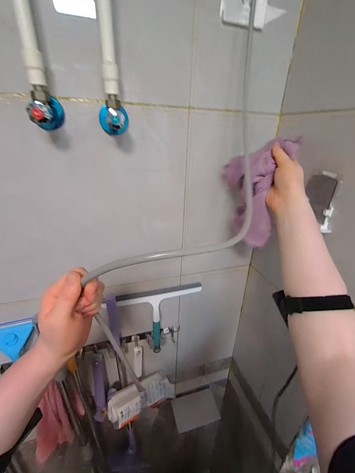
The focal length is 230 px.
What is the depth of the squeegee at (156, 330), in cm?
62.0
